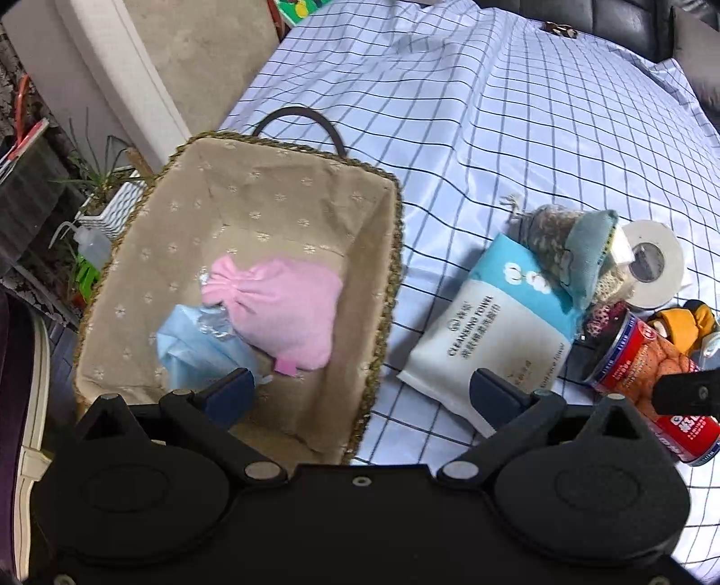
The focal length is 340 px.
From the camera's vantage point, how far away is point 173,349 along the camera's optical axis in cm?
20.7

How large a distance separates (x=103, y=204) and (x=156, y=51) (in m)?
0.278

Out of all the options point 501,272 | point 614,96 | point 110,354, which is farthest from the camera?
point 614,96

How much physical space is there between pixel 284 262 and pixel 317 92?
316 millimetres

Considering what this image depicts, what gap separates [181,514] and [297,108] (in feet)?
0.849

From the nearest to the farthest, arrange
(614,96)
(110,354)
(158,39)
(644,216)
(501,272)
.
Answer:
(110,354)
(501,272)
(644,216)
(158,39)
(614,96)

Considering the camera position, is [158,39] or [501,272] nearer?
[501,272]

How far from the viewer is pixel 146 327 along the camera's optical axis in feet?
0.708

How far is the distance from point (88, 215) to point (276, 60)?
48.0 cm

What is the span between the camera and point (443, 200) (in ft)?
1.049

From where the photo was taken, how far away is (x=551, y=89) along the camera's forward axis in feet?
1.286

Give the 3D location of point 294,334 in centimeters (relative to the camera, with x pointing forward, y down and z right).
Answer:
(23.4, 2.8, -4.9)

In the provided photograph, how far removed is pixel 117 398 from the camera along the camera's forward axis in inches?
3.07

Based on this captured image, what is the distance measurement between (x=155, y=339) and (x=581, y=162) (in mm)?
483

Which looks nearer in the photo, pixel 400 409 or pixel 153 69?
pixel 400 409

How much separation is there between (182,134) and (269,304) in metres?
0.418

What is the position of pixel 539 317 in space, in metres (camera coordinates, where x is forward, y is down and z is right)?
(0.227, 0.017, 0.131)

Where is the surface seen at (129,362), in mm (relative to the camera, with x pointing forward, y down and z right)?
(195, 48, -167)

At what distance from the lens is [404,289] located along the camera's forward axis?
12.34 inches

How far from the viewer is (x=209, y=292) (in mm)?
229

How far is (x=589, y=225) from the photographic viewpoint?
19.9 centimetres

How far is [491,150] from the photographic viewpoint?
0.348m

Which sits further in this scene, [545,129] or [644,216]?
[545,129]
